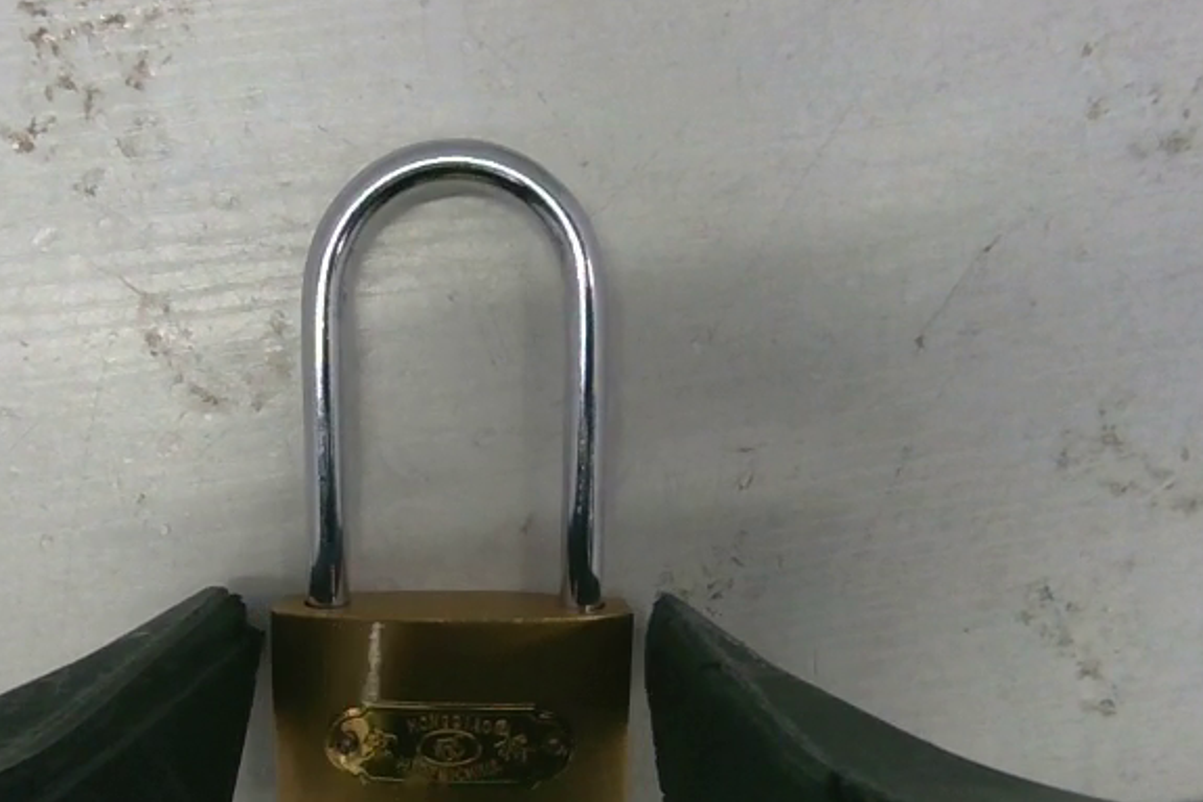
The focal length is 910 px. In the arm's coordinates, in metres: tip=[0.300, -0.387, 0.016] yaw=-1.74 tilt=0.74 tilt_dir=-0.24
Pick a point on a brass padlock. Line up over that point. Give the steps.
Brass padlock: at (448, 689)
Where the gripper would land: (441, 610)
Offset right in the image: about 0.001 m
Offset up in the image: about -0.007 m
Image right, in the arm's axes = (cos(yaw), sin(yaw)) = (cos(-1.74), sin(-1.74)) = (-0.168, -0.986)
Image up, in the arm's axes = (-sin(yaw), cos(yaw)) = (0.986, -0.168)
Move = offset right * image right + offset up * image up = 0.001 * (-0.168, -0.986) + (-0.007) * (0.986, -0.168) = (-0.007, 0.000) m
Target = tip + move = (0.300, -0.387) + (-0.007, 0.000) = (0.293, -0.387) m
Distance to move = sqrt((-0.007)^2 + 0.000^2) = 0.007 m
Lined up before the move (within 0.02 m)? 0.007 < 0.02, so yes
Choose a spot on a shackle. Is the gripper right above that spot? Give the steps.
Shackle: at (473, 162)
Where the gripper would land: (441, 610)
Offset right in the image: about 0.005 m
Offset up in the image: about 0.071 m
Image right, in the arm's axes = (cos(yaw), sin(yaw)) = (cos(-1.74), sin(-1.74)) = (-0.168, -0.986)
Image up, in the arm's axes = (-sin(yaw), cos(yaw)) = (0.986, -0.168)
Move = offset right * image right + offset up * image up = 0.005 * (-0.168, -0.986) + 0.071 * (0.986, -0.168) = (0.069, -0.017) m
Target = tip + move = (0.300, -0.387) + (0.069, -0.017) = (0.369, -0.404) m
Distance to move = sqrt(0.069^2 + (-0.017)^2) = 0.071 m
Lined up (within 0.02 m)? 0.071 >= 0.02, so no
